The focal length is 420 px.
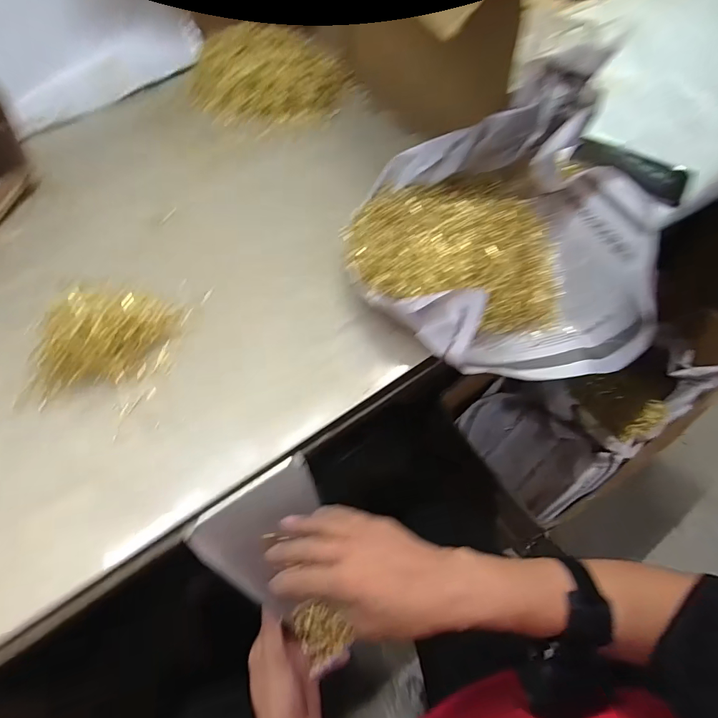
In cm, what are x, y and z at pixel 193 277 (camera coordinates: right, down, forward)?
(-19.9, -9.9, 50.6)

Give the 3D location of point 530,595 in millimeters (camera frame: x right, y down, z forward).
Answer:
(125, 172, 306)

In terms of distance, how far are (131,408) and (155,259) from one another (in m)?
0.204

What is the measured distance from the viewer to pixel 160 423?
0.418m

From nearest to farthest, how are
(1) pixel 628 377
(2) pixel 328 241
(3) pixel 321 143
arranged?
(2) pixel 328 241
(3) pixel 321 143
(1) pixel 628 377

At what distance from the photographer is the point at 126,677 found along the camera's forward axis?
0.506 metres

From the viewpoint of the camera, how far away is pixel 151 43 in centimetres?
73.5

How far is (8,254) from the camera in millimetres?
530

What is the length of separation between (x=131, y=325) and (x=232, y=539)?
0.238 m

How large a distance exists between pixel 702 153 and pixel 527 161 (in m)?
0.364

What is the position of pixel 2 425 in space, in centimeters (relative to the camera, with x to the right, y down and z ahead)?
(-35.3, 6.6, 41.6)

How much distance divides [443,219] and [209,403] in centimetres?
32.4

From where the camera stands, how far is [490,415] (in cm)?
97.3

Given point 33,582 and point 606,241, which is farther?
point 606,241

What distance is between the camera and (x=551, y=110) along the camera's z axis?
0.473 meters

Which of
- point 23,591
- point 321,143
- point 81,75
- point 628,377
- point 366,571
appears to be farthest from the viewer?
point 628,377

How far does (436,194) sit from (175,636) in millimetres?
659

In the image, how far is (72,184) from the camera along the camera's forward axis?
0.599m

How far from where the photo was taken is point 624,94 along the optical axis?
0.813m

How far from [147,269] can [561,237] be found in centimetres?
52.3

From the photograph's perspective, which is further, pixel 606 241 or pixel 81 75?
pixel 81 75

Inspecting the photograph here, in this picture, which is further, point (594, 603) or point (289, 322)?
point (289, 322)

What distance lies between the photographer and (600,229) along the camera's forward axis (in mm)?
495
